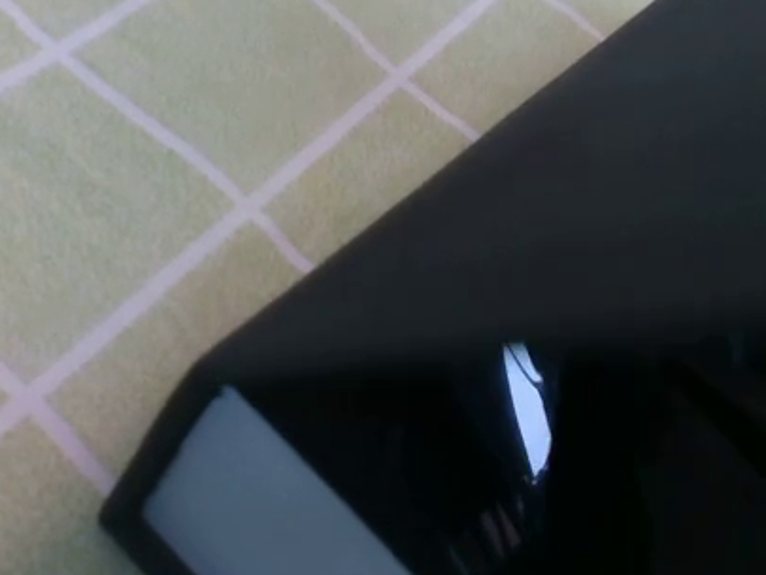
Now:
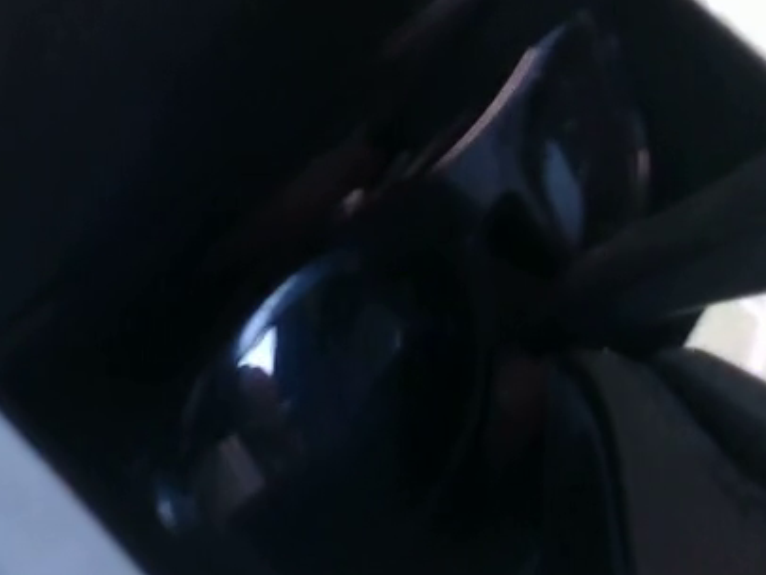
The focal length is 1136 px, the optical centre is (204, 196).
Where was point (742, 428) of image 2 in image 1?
on the gripper
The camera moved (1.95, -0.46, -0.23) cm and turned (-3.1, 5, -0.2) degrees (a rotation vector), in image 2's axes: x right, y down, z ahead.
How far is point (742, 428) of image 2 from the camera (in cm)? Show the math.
In image 1: it moves with the camera, so can't triangulate
Depth ≈ 8.2 cm
